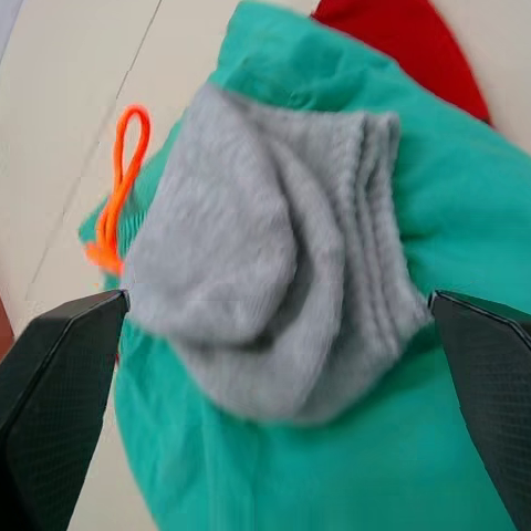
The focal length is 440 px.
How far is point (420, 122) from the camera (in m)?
0.151
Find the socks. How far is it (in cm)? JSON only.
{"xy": [269, 267], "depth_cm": 10.9}
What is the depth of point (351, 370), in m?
0.112
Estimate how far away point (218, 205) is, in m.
0.129
